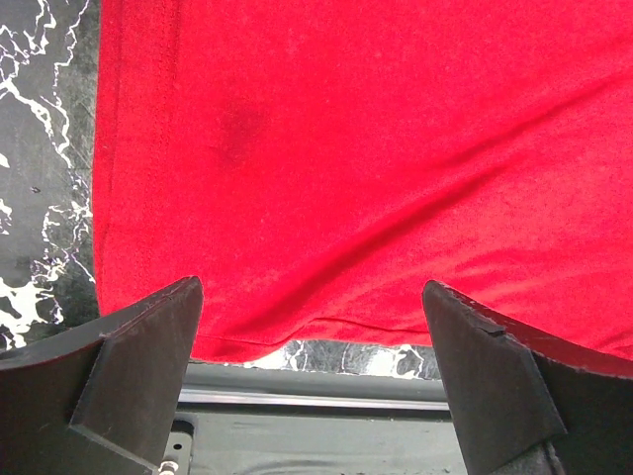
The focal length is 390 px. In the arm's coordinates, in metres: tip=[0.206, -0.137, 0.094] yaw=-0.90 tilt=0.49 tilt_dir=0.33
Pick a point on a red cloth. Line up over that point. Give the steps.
Red cloth: at (319, 157)
Going straight down, the gripper lands at: (289, 218)
Offset right in the picture ≈ 0.017 m
Offset up in the picture ≈ 0.035 m
Picture right, in the arm's axes = (cos(yaw), sin(yaw)) = (cos(-0.90), sin(-0.90)) = (0.622, -0.783)
Picture up, in the arm's axes = (-sin(yaw), cos(yaw)) = (0.783, 0.622)
Move = offset right * picture right + offset up * picture up = 0.017 * (0.622, -0.783) + 0.035 * (0.783, 0.622) = (0.038, 0.008) m
New position = tip + move = (0.206, -0.137) + (0.038, 0.008) = (0.244, -0.129) m
Distance to move = sqrt(0.038^2 + 0.008^2) = 0.039 m
Lined up before moving (within 0.02 m)? 0.039 >= 0.02, so no
